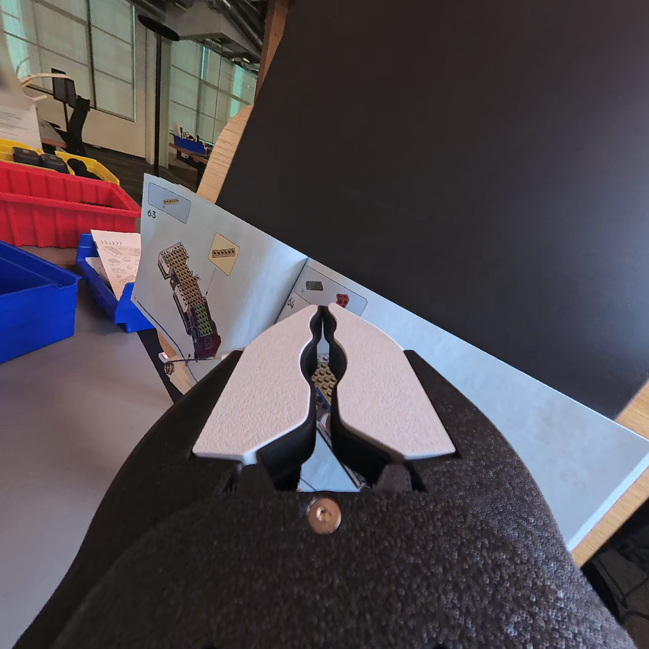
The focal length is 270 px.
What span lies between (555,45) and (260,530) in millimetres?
223

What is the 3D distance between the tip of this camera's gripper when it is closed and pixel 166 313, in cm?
17.4

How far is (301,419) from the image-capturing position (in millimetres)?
71

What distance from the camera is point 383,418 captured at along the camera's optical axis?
72 millimetres

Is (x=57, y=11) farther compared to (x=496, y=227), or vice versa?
(x=57, y=11)

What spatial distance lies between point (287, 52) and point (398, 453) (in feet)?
0.884

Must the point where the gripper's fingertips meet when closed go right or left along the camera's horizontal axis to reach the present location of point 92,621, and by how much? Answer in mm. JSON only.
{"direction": "left", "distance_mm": 33}

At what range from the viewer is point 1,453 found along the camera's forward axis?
273mm

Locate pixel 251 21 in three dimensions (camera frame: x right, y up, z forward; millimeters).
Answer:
(-1028, 4282, 3843)

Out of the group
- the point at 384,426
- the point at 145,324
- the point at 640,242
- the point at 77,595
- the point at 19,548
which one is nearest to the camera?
the point at 77,595

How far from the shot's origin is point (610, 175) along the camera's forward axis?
0.119 metres

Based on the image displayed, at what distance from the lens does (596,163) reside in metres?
0.121

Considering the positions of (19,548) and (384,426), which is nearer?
(384,426)

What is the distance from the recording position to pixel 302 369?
0.091 metres

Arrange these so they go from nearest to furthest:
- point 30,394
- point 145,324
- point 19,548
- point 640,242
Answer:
point 640,242, point 19,548, point 30,394, point 145,324

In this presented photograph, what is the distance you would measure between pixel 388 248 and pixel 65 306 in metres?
0.467

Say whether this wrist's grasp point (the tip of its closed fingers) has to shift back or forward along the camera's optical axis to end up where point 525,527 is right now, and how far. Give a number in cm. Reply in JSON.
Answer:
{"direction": "back", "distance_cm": 9.3}

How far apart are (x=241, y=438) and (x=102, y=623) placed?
34mm

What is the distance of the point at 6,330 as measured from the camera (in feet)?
1.097

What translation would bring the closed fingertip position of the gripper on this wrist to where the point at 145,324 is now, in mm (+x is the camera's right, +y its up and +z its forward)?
(-315, -8, 336)

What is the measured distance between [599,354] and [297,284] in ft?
0.508

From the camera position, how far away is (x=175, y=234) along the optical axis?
237 millimetres

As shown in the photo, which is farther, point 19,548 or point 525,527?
point 19,548

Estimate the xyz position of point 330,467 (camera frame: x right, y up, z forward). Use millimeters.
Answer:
(4, -85, 162)

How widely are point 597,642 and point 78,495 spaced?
0.376 m

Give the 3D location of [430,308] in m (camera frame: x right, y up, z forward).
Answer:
(0.057, 0.009, 0.147)

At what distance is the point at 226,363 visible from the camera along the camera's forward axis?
9.0cm
